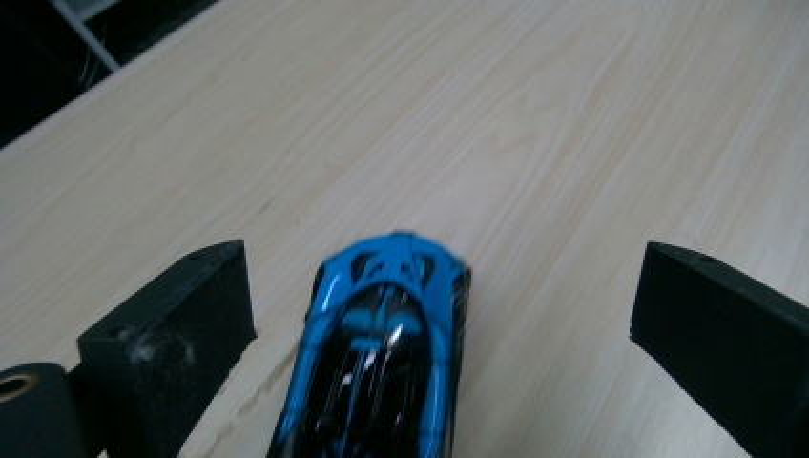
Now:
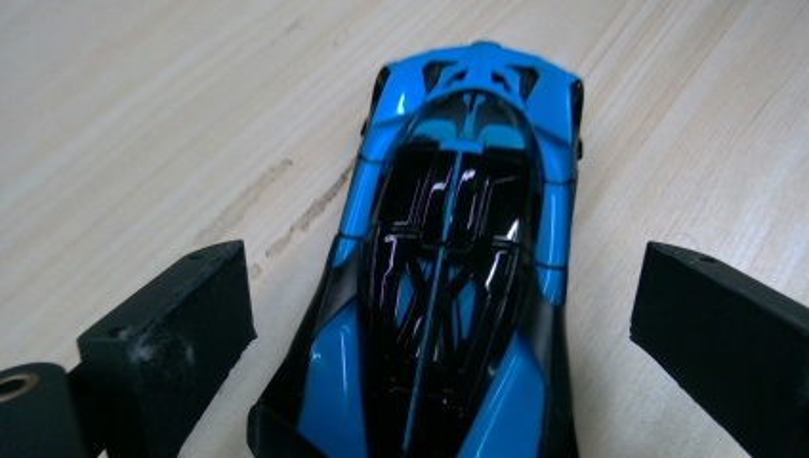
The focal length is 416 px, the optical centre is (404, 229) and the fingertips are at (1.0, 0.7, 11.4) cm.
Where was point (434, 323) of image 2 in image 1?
out of view
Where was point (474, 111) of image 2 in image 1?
[384, 303]
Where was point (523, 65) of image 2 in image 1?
[427, 254]
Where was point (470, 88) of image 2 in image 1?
[383, 281]
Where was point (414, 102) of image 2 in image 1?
[344, 292]
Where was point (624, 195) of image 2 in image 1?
[516, 344]
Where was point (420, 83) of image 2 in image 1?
[349, 275]
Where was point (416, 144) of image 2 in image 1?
[339, 337]
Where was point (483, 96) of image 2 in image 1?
[392, 288]
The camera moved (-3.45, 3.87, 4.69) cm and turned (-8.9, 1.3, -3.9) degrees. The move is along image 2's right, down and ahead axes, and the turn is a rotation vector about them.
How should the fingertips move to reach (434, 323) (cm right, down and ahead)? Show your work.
Match in image 1: out of view, so can't triangulate
Estimated depth ≈ 9.6 cm
Right of the camera = (x − centre x) × depth / focal length = (434 − 404) × 9.6 / 416 = 0.7 cm
Down from the camera = (y − centre y) × depth / focal length = (323 − 229) × 9.6 / 416 = 2.2 cm
Offset = (right, down, depth) − fingertips = (0.7, 2.2, 9.6) − (1.0, 0.7, 11.4) = (-0.3, 1.5, -1.8) cm
Would the fingertips close on that exact spot? yes
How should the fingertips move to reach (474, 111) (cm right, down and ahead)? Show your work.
Match in image 1: (384, 303)
Lens distortion: small
With the camera's turn undone = (384, 303) rotated by (8.9, -1.3, 3.9) degrees = (372, 236)
Parallax in y = 236 − 111 = 125 px
Pixels from centre = 236 − 229 = 7 px
Depth = (focal length × move down − pixels from centre × move ahead) / parallax = (416 × 3.87 − 7 × 4.69) / 125 = (1609.92 − 32.83) / 125 = 1577.09 / 125 = 12.6 cm
Right of the camera = (x − centre x) × depth / focal length = (474 − 404) × 12.6 / 416 = 2.1 cm
Down from the camera = (y − centre y) × depth / focal length = (111 − 229) × 12.6 / 416 = -3.6 cm
Offset = (right, down, depth) − fingertips = (2.1, -3.6, 12.6) − (1.0, 0.7, 11.4) = (1.1, -4.3, 1.2) cm
Would the fingertips close on that exact spot? no
